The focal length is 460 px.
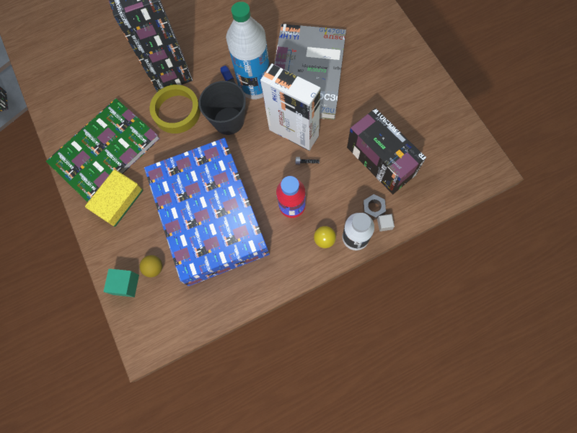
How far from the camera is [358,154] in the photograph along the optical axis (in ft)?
2.88

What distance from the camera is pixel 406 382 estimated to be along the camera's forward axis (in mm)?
1661

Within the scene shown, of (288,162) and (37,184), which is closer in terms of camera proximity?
(288,162)

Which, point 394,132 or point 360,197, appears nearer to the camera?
point 394,132

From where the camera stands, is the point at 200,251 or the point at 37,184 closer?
the point at 200,251

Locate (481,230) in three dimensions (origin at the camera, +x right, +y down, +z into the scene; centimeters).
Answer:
(75.1, 5.5, 181.0)

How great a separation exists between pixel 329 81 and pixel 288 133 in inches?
5.64

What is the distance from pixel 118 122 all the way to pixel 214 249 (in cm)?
34.8

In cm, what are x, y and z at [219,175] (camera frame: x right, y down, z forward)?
(-12.4, -7.3, 83.8)

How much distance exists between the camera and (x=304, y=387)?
5.481 feet

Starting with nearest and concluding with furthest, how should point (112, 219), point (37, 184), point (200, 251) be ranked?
point (200, 251)
point (112, 219)
point (37, 184)

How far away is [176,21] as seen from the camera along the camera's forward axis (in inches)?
39.84

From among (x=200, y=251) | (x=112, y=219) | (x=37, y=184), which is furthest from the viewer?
(x=37, y=184)

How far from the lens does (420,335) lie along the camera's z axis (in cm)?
170.6

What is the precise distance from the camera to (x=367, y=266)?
178.9cm

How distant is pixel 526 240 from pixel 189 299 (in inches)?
57.26

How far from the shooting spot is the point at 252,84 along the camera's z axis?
0.90 meters

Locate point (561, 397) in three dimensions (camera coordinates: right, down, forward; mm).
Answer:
(954, 631, 1625)

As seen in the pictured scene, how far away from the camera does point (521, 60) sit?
2023mm

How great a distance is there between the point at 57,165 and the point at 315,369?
1.16 metres

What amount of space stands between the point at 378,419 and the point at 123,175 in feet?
4.13

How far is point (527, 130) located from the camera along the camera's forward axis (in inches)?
75.79

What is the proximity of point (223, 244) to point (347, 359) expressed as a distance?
106.1cm
